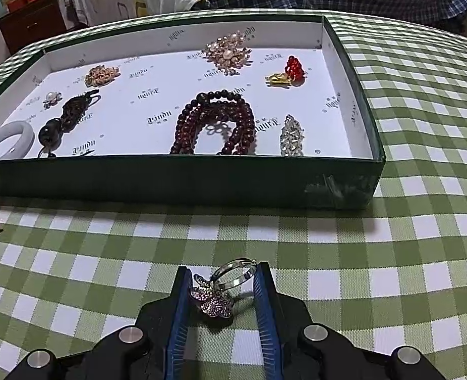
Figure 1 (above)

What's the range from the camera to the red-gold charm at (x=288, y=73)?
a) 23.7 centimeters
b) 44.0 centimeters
a

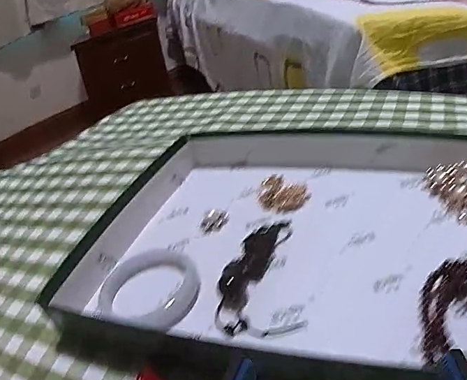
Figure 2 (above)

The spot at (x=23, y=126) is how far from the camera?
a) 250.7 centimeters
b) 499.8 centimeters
a

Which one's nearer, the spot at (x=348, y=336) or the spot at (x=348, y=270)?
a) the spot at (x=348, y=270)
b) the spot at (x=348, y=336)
b

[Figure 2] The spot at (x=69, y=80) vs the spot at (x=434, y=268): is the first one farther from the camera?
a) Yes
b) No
a

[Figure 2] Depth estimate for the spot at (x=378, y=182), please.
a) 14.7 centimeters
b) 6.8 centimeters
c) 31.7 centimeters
c

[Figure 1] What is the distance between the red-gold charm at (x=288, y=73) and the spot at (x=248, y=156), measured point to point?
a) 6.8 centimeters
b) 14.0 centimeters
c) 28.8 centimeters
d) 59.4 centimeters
b

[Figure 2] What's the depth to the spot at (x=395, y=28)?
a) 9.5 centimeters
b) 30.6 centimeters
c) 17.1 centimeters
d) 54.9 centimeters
d

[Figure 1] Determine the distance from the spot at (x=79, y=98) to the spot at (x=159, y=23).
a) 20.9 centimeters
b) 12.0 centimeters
b

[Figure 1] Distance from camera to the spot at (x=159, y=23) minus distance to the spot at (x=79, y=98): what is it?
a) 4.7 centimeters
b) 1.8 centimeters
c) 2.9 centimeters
a

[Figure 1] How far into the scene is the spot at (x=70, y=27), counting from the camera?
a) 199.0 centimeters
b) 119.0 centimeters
a

